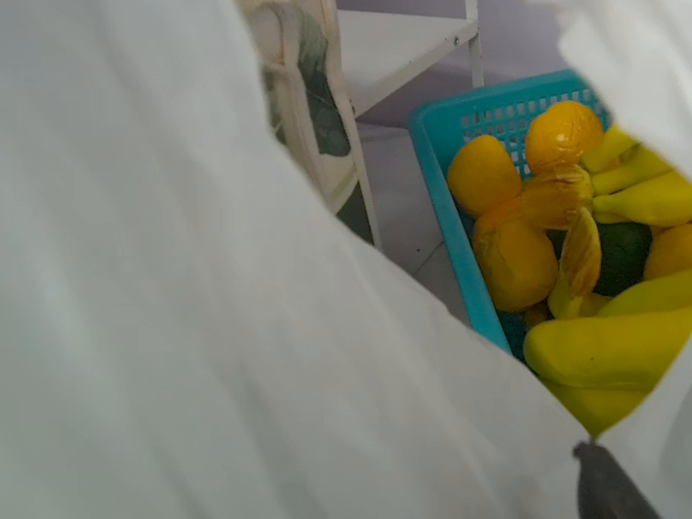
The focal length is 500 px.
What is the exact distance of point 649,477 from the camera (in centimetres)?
12.8

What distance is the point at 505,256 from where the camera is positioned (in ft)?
0.971

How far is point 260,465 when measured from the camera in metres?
0.109

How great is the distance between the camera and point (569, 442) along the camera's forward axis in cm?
11.8

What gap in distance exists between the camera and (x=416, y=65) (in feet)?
1.157

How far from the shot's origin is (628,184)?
271 mm

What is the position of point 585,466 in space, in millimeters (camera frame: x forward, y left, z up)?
(86, -42, -33)

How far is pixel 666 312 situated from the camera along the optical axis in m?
0.219

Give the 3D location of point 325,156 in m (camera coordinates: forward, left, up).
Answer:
(0.254, 0.008, 0.049)

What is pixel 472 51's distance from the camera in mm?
411

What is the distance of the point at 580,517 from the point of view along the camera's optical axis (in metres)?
0.090
